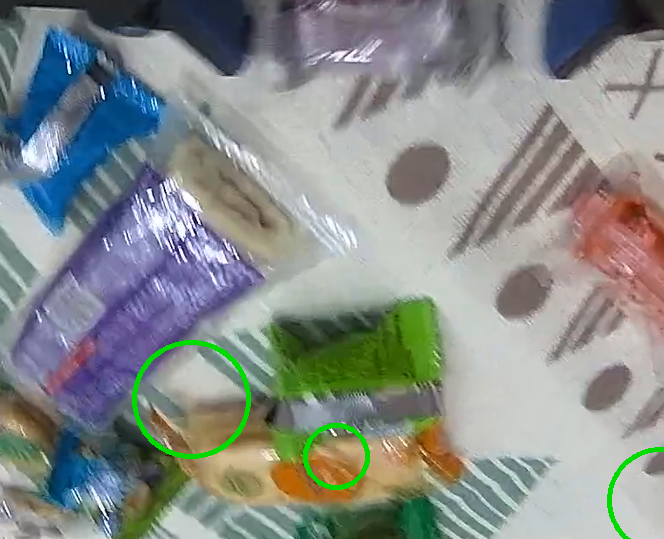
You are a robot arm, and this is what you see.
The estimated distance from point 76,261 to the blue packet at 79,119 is 45 mm.
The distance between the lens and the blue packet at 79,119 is 164 mm.
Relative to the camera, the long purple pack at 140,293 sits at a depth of 184 mm.
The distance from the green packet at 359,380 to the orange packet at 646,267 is 85 mm.
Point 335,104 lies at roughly 160 mm from the camera.
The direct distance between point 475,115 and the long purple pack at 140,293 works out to 106 mm.
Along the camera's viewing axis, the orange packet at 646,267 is 154 mm out.
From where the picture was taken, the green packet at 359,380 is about 183 mm away.
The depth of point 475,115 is 155 mm.
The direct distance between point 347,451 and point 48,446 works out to 130 mm.
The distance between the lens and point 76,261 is 186 mm.
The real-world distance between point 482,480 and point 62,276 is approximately 166 mm.
